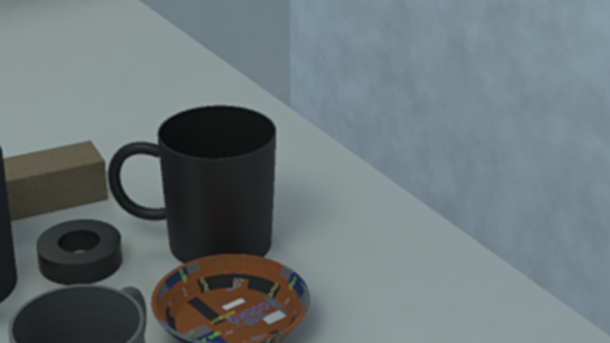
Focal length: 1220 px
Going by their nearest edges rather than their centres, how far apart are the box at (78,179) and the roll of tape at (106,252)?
49 millimetres
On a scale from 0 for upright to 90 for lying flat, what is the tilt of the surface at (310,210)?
90°
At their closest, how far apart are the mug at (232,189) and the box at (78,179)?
55 millimetres
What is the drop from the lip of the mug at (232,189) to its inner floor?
93 millimetres
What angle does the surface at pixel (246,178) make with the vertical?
2°
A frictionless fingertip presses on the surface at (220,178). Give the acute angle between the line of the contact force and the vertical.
88°
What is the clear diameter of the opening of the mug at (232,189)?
86 millimetres
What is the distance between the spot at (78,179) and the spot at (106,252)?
105 millimetres
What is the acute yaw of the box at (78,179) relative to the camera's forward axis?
64°
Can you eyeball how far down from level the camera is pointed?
29°
